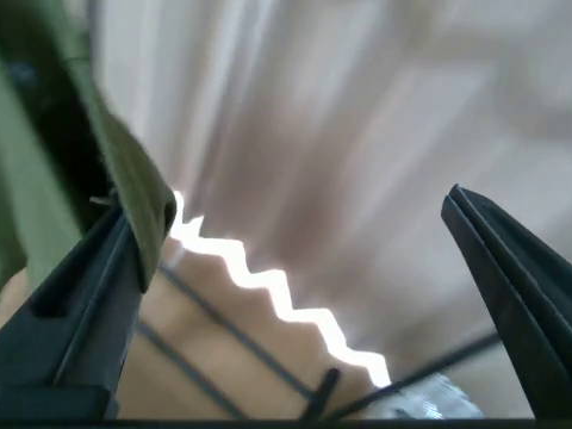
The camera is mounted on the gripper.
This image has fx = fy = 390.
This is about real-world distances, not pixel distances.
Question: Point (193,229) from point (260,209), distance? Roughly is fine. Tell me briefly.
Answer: 11 inches or so.

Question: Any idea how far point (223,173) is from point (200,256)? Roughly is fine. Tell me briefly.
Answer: About 10 inches.

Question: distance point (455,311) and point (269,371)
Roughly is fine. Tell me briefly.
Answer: Looks like 19 inches.

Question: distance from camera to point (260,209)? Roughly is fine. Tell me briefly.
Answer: Somewhere near 40 inches.

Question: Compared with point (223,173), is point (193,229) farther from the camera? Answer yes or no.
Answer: yes

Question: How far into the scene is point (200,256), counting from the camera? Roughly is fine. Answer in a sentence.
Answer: It's 44 inches away.

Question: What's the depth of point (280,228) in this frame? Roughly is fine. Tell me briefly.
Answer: Close to 41 inches.

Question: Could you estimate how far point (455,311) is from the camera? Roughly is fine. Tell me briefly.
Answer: About 37 inches from the camera.

